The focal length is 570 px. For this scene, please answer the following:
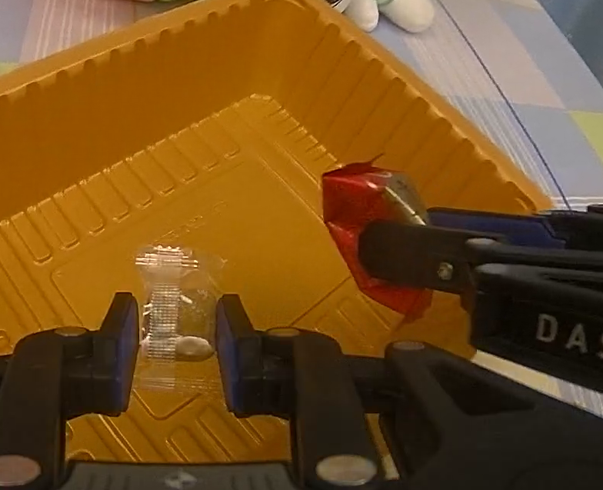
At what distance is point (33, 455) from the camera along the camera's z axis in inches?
2.44

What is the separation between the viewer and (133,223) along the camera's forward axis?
0.273m

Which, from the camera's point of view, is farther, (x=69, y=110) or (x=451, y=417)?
(x=69, y=110)

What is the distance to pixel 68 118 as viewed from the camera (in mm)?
246

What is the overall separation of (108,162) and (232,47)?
3.72 inches

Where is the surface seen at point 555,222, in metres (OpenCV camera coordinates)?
(0.088, -0.005, 0.185)

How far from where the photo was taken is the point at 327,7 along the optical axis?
0.307 meters

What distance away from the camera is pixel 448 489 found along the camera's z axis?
2.46 inches

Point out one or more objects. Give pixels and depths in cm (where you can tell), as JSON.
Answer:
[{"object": "orange tray", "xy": [69, 111], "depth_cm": 24.4}, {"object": "red candy", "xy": [351, 203], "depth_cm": 19.1}, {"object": "clear-wrapped snack", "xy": [174, 306]}]

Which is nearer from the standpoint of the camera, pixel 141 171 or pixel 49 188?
pixel 49 188

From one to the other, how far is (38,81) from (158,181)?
8.7 centimetres

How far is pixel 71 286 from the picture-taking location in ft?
0.805

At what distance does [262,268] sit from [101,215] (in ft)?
0.273

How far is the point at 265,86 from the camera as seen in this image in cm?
33.9

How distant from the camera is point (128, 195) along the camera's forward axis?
0.920ft

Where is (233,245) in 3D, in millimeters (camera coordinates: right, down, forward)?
(-34, 0, 284)

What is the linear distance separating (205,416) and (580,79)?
19.03 inches

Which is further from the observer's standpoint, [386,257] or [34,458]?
[386,257]
